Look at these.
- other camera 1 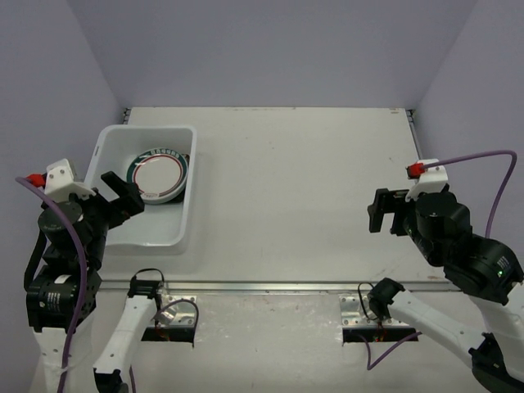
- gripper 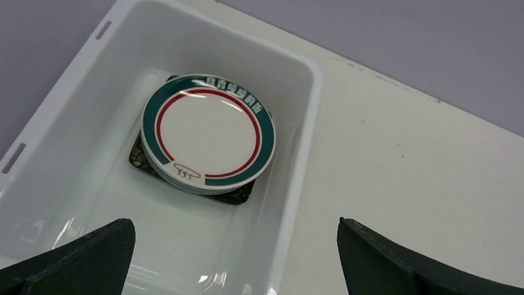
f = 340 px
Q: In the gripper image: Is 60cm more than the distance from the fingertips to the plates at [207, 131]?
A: yep
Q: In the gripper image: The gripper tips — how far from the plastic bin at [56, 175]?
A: Close to 35.4cm.
